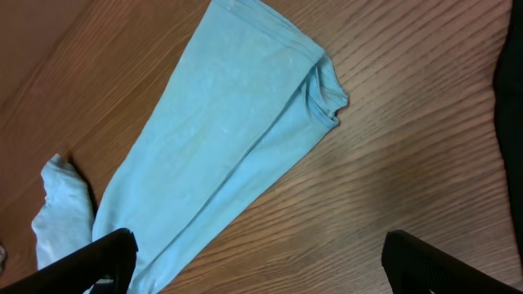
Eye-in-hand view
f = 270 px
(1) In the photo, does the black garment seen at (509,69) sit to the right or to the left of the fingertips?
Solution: right
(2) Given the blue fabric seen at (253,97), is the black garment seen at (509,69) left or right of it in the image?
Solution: right
